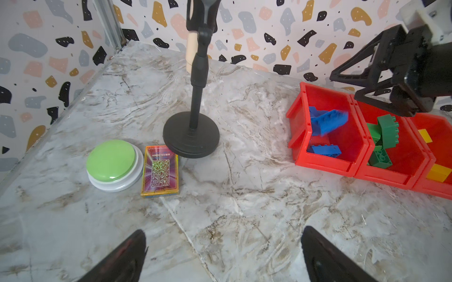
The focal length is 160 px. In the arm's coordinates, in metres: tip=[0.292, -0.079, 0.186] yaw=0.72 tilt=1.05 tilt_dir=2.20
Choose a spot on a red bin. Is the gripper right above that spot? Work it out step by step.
Red bin: pixel (325, 166)
Spot straight below the gripper: (203, 253)
Gap right in the picture ≈ 0.230 m
Gap up in the picture ≈ 0.135 m
Picture right, in the arm's axes = (cos(yaw), sin(yaw)) = (cos(0.72), sin(0.72)) = (0.752, 0.659)
Picture up, in the arm's axes = (-sin(yaw), cos(yaw)) = (-0.659, 0.752)
Move = gap right × picture right + gap up × picture up = 0.230 × (0.752, 0.659) + 0.135 × (-0.659, 0.752) = (0.084, 0.253) m
New position = tip + move = (0.292, -0.079) + (0.084, 0.253) = (0.376, 0.174) m
Length of the move = √(0.084² + 0.253²) = 0.267 m
Lined up (within 0.02 m)? 0.267 ≥ 0.02, so no
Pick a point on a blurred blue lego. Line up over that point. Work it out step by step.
Blurred blue lego: pixel (329, 120)
Spot straight below the gripper: (203, 253)
Gap right in the picture ≈ 0.232 m
Gap up in the picture ≈ 0.207 m
Picture right, in the arm's axes = (cos(yaw), sin(yaw)) = (cos(0.72), sin(0.72)) = (0.752, 0.659)
Picture up, in the arm's axes = (-sin(yaw), cos(yaw)) = (-0.659, 0.752)
Move = gap right × picture right + gap up × picture up = 0.232 × (0.752, 0.659) + 0.207 × (-0.659, 0.752) = (0.038, 0.309) m
New position = tip + move = (0.292, -0.079) + (0.038, 0.309) = (0.330, 0.230) m
Length of the move = √(0.038² + 0.309²) = 0.311 m
Lined up before the move (within 0.02 m)? 0.311 ≥ 0.02, so no
